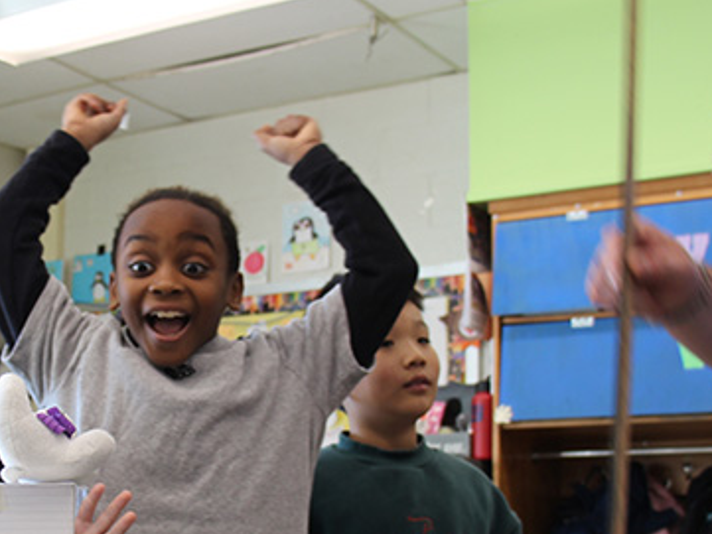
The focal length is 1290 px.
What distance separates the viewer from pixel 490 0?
15.4ft

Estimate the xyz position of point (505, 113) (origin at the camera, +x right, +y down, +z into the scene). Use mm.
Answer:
(514, -529, 4540)

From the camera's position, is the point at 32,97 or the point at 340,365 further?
the point at 32,97

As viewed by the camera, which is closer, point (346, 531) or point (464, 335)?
point (346, 531)

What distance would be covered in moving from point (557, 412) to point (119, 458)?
2881 mm

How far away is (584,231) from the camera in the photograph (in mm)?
4330

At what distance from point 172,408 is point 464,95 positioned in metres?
3.89

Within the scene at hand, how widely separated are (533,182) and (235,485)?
2.96m

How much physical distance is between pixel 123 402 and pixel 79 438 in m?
0.44

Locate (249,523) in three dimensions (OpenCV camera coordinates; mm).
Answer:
(-134, 324, 1603)

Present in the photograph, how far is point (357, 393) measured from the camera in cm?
238

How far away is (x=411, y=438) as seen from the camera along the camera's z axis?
7.87ft

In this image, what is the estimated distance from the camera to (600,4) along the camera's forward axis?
449cm

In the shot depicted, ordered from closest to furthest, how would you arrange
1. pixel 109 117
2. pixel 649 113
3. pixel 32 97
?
pixel 109 117 → pixel 649 113 → pixel 32 97

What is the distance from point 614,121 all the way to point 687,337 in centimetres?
297

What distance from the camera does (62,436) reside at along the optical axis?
3.98 ft

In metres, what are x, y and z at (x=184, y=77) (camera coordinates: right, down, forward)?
(-0.73, -0.80, 5.45)

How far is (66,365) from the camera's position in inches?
69.3

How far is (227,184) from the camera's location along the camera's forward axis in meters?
5.85

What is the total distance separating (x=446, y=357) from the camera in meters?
5.17

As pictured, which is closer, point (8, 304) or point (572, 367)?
point (8, 304)

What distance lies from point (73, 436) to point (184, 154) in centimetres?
486

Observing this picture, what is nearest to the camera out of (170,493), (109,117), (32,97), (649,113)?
(170,493)
